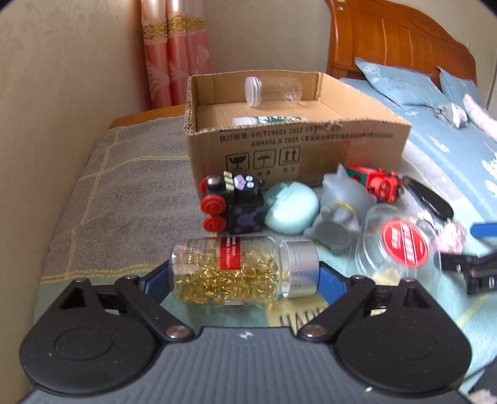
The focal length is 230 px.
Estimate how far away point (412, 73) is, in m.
1.010
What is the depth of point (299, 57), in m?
1.160
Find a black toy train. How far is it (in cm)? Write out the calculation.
Location: (233, 201)
Endpoints: (200, 202), (264, 203)
Apparent span = √((264 − 200)² + (203 − 202)²) = 64 px
Actual span ≈ 4.9 cm
Depth = focal length × actual span ÷ apparent span = 230 × 4.9 ÷ 64 = 17.6 cm
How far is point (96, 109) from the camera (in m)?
0.322
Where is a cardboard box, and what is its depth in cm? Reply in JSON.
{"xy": [347, 128], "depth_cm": 19.7}
